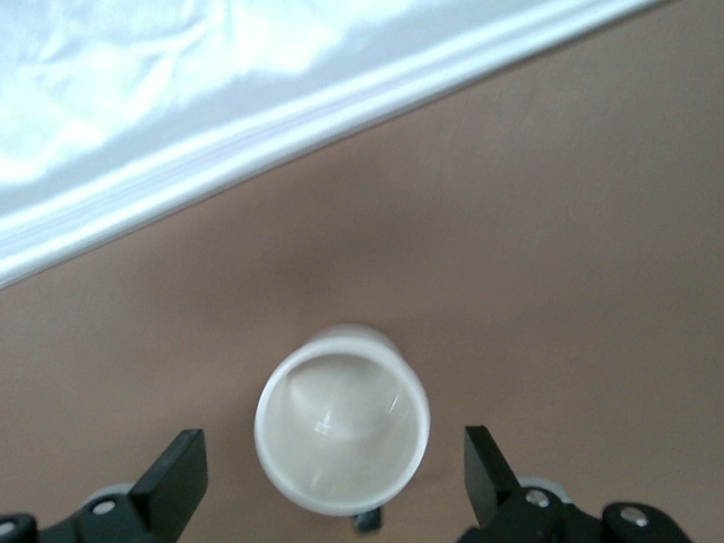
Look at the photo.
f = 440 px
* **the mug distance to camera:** 305 millimeters
